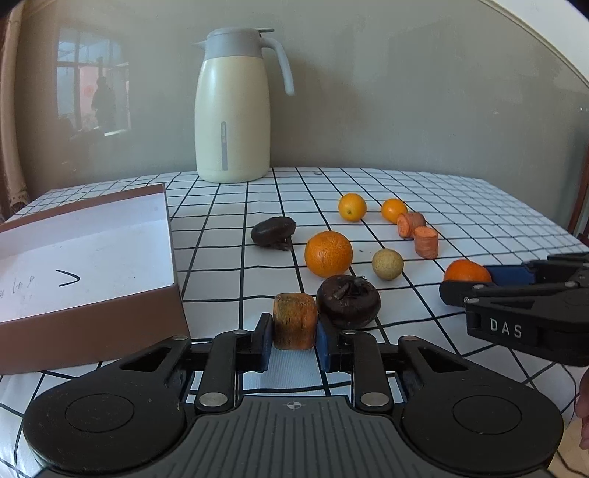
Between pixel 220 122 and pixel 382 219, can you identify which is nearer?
pixel 382 219

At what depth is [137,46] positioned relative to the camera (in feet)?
1.249

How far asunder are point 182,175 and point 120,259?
0.296 metres

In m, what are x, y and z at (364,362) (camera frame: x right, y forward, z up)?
(0.022, 0.080, -0.034)

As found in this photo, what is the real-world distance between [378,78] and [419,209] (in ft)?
1.092

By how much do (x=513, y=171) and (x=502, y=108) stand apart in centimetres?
21.0

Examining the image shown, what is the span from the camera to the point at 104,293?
188 mm

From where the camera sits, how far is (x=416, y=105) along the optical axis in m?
0.523

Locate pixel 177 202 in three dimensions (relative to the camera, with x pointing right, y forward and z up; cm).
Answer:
(-16.9, 36.9, 7.5)

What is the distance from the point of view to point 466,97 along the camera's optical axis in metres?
0.515

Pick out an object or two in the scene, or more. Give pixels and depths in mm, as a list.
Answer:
- cream thermos jug [233, 110]: 378 mm
- tan ball [387, 264]: 215 mm
- orange-brown carrot chunk [295, 321]: 135 mm
- dark round fruit [348, 302]: 169 mm
- open brown box [88, 254]: 235 mm

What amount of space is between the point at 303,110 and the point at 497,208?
1.435ft

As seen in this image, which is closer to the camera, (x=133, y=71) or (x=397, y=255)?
(x=397, y=255)

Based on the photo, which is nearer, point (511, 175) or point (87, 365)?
point (87, 365)

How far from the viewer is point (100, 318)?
0.122m

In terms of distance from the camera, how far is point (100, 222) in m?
0.272

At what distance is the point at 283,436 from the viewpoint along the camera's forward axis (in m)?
0.049

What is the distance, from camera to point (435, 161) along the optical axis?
596mm
